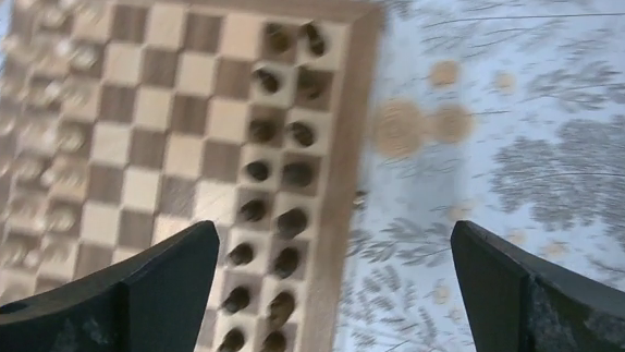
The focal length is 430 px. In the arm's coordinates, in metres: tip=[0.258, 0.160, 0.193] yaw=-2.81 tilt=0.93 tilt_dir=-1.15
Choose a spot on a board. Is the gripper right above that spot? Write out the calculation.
Board: at (132, 98)
Spot straight below the gripper: (364, 217)
Offset right in the image ≈ -0.171 m
Offset up in the image ≈ 0.091 m
Image right, in the arm's axes = (cos(yaw), sin(yaw)) = (cos(-2.81), sin(-2.81)) = (-0.946, -0.326)
Image up, in the arm's axes = (-sin(yaw), cos(yaw)) = (0.326, -0.946)
Move = offset right × image right + offset up × image up = -0.171 × (-0.946, -0.326) + 0.091 × (0.326, -0.946) = (0.191, -0.030) m
Goal = tip + move = (0.258, 0.160) + (0.191, -0.030) = (0.449, 0.130) m
Distance to move = √(0.191² + (-0.030)²) = 0.193 m
Lined up (within 0.02 m)? 0.193 ≥ 0.02, so no
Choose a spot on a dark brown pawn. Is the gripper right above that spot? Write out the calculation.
Dark brown pawn: at (272, 349)
Spot straight below the gripper: (364, 217)
Offset right in the image ≈ -0.066 m
Offset up in the image ≈ -0.095 m
Image right, in the arm's axes = (cos(yaw), sin(yaw)) = (cos(-2.81), sin(-2.81)) = (-0.946, -0.326)
Image up, in the arm's axes = (-sin(yaw), cos(yaw)) = (0.326, -0.946)
Move = offset right × image right + offset up × image up = -0.066 × (-0.946, -0.326) + (-0.095) × (0.326, -0.946) = (0.031, 0.111) m
Goal = tip + move = (0.258, 0.160) + (0.031, 0.111) = (0.289, 0.271) m
Distance to move = √(0.031² + 0.111²) = 0.115 m
Lined up (within 0.02 m)? 0.115 ≥ 0.02, so no
